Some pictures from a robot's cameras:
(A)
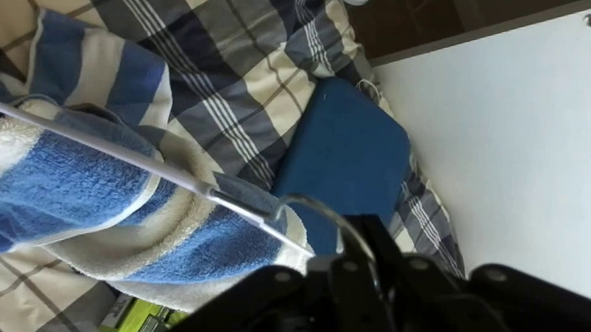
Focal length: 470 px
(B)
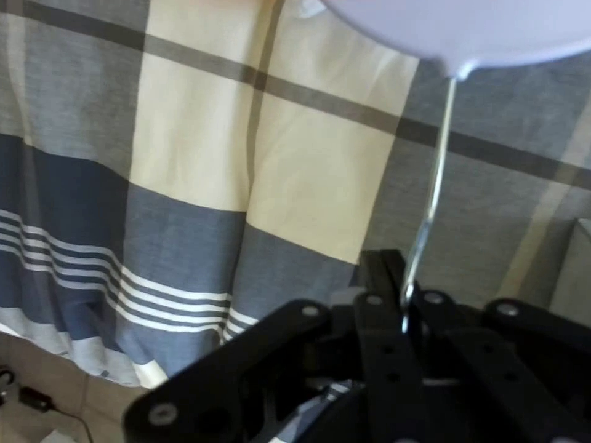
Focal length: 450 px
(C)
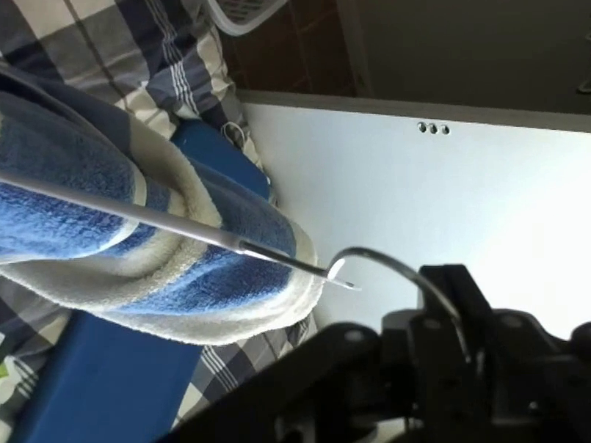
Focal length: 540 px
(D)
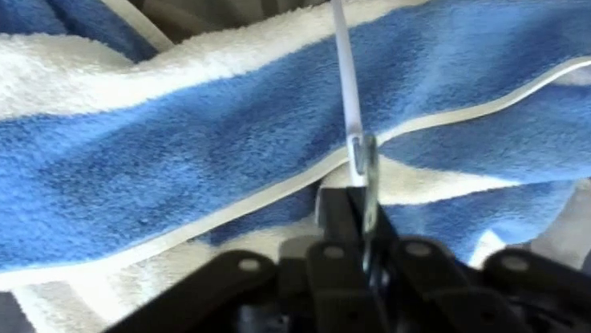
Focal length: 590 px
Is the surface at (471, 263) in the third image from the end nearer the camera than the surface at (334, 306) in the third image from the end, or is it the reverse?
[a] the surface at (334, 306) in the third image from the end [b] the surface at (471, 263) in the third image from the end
[a]
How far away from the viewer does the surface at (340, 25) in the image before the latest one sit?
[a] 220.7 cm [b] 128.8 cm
[a]
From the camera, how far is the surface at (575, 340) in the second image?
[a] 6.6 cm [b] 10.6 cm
[b]
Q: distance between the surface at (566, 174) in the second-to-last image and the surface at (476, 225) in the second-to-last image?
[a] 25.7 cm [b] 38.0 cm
[a]
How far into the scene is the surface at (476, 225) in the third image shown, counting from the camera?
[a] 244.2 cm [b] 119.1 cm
[b]
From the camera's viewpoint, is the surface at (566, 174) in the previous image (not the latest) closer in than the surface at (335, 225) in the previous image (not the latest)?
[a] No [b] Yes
[b]
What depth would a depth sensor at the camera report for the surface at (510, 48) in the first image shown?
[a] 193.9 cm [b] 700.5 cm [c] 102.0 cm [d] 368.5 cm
[c]
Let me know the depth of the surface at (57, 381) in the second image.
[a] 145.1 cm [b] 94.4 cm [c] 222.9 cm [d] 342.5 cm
[a]
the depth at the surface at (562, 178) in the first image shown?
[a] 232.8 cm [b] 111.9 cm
[b]
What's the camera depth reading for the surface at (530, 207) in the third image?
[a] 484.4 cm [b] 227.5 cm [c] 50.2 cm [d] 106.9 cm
[d]
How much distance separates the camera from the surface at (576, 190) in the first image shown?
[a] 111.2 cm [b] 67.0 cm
[a]
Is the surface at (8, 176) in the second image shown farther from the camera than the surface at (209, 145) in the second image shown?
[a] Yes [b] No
[a]
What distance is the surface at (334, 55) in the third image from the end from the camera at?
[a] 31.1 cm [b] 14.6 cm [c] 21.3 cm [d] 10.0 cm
[c]
